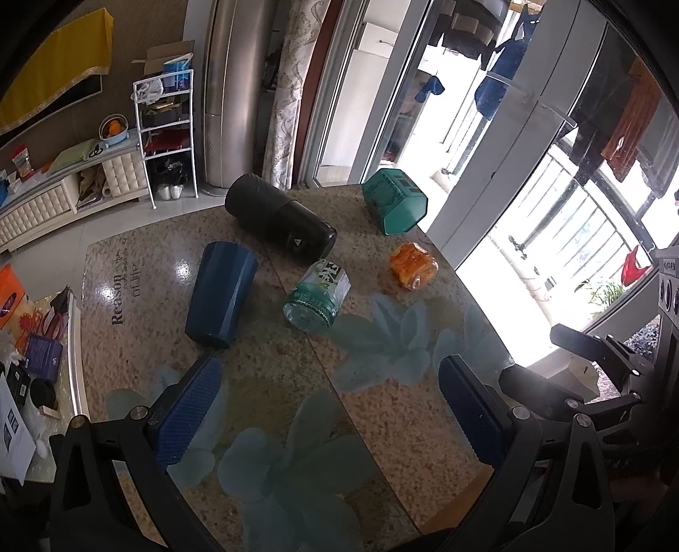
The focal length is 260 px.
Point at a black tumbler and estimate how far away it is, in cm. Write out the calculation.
Location: (262, 209)
Endpoints: (266, 240), (292, 199)
Apparent size = sqrt((292 - 266)^2 + (240 - 199)^2) = 49 px
Actual size ≈ 7.2 cm
Depth = focal length * actual size / apparent size = 260 * 7.2 / 49 = 38.2 cm
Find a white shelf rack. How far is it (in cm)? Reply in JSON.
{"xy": [180, 150], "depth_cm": 115.3}
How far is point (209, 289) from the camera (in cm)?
27.2
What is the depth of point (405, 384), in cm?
32.6
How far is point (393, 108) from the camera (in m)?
0.877
